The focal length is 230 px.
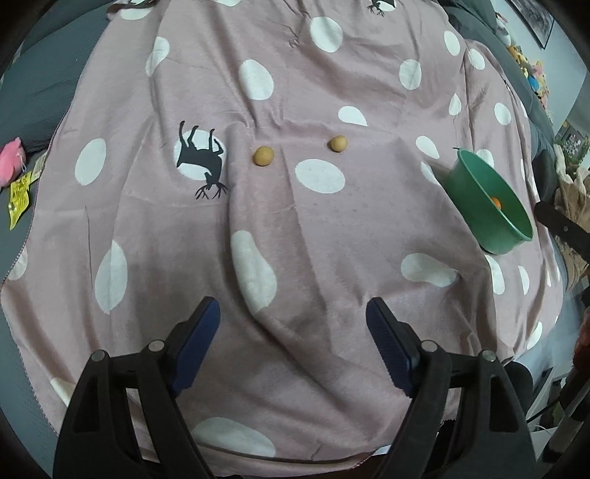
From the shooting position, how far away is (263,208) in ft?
0.789

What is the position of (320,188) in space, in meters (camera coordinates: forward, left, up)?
(0.277, -0.031, 0.066)

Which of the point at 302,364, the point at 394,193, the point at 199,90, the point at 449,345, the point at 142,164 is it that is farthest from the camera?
the point at 394,193

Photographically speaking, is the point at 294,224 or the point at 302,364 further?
the point at 294,224

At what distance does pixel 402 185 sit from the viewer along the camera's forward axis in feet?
1.014

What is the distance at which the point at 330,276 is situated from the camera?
7.36 inches

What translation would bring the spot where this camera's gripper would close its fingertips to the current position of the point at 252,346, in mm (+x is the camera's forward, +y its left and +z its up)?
(23, 31, -44)

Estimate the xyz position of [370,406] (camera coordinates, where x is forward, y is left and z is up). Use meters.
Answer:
(0.122, -0.053, -0.117)

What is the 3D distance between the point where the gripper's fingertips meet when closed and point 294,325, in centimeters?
3.1

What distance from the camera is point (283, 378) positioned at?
0.143 meters

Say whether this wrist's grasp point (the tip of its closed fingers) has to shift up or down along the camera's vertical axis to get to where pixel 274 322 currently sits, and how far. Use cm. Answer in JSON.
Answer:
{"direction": "down", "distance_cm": 2.0}

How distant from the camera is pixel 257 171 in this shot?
27.4cm

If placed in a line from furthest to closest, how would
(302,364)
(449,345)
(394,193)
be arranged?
(394,193) → (449,345) → (302,364)

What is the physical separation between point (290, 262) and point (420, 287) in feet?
0.398

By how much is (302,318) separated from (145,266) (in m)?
0.143

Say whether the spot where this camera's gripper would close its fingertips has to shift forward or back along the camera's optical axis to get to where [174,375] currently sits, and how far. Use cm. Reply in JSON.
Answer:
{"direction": "back", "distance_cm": 7.1}

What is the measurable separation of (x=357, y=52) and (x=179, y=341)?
18.11 inches

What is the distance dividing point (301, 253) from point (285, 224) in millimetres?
40

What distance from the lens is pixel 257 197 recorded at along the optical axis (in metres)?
0.248

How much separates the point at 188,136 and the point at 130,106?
121 millimetres

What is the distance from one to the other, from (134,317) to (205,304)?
0.107 meters

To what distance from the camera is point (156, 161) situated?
22.0 centimetres

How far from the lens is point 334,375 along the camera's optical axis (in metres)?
0.128

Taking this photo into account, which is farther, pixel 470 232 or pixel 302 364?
pixel 470 232

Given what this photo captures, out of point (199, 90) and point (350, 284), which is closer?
point (350, 284)

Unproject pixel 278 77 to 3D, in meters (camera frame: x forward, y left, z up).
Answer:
(0.294, 0.027, 0.262)

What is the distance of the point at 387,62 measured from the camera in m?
0.305
